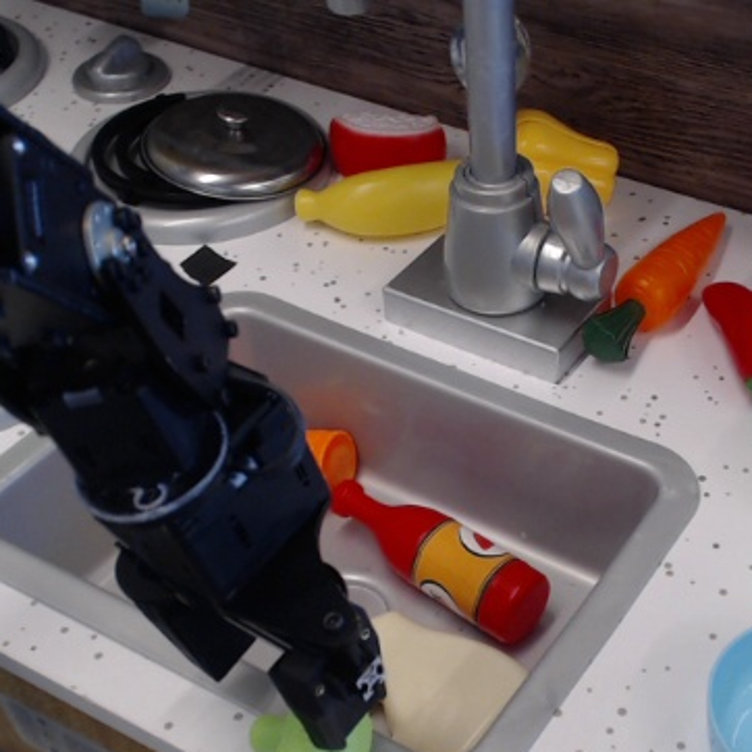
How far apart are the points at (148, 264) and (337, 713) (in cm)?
15.3
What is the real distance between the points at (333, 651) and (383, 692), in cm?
6.0
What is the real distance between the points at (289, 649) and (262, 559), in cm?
2.6
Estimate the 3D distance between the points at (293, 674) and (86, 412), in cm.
9.3
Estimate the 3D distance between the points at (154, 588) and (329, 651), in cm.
6.6
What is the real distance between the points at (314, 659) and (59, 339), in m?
0.106
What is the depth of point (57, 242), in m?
0.244
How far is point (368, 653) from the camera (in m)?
0.345
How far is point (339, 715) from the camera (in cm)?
37.6
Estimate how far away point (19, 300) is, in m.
0.240
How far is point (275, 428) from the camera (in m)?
0.331
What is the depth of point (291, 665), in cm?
34.3
